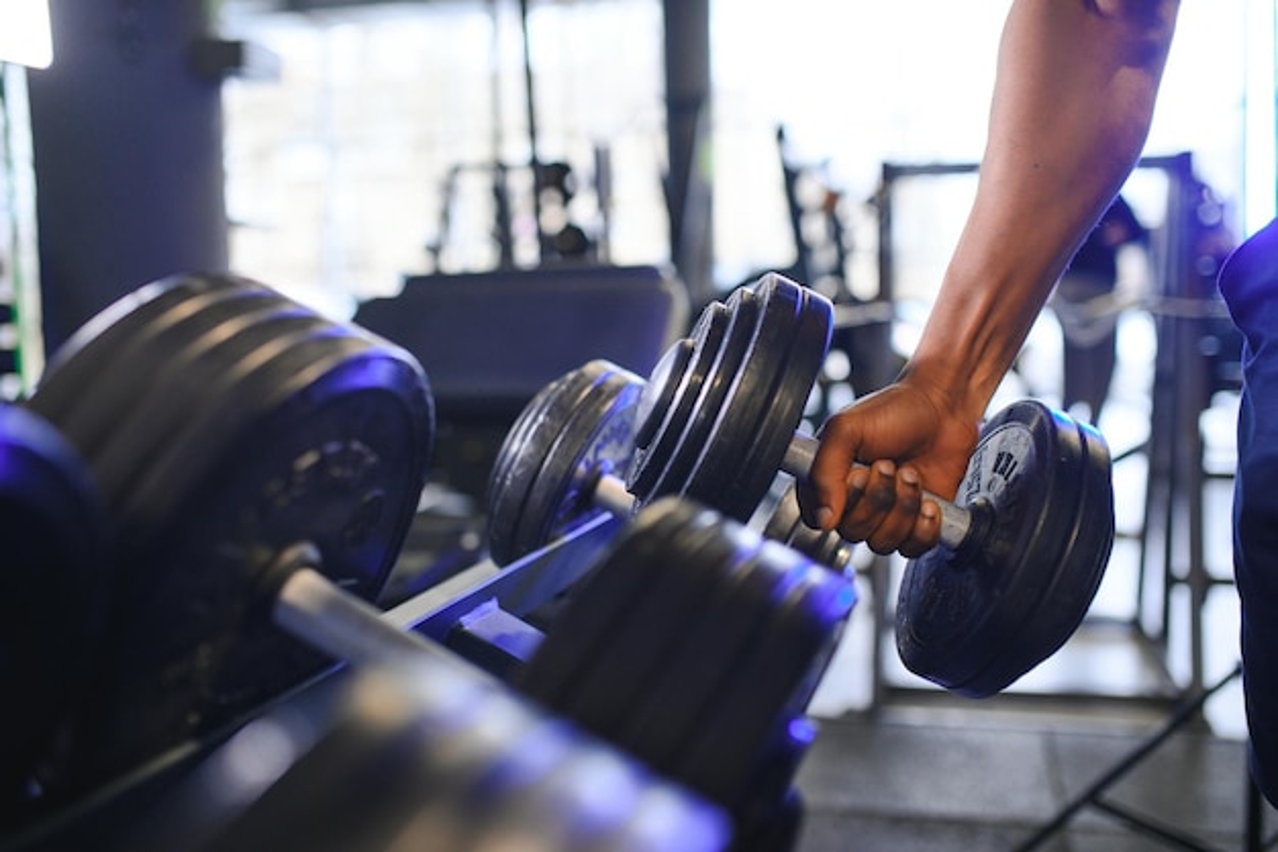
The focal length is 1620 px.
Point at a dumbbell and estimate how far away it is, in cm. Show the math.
Position in the image: (221, 497)
Edges: (131, 767), (286, 301)
Span in pixels = √((286 - 131)² + (767 - 301)²) = 491 px
Actual span ≈ 22.4 cm
Distance from the camera = focal length × actual span / span in pixels = 1620 × 22.4 / 491 = 73.9 cm
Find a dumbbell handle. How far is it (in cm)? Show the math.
Position in the image: (948, 509)
Edges: (787, 448), (970, 530)
Span in pixels = √((970 - 787)² + (530 - 448)²) = 201 px
Actual span ≈ 11.6 cm
Distance from the camera = focal length × actual span / span in pixels = 1620 × 11.6 / 201 = 93.5 cm
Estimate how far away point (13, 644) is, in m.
0.633
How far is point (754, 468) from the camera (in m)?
0.868
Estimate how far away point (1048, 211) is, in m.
0.961
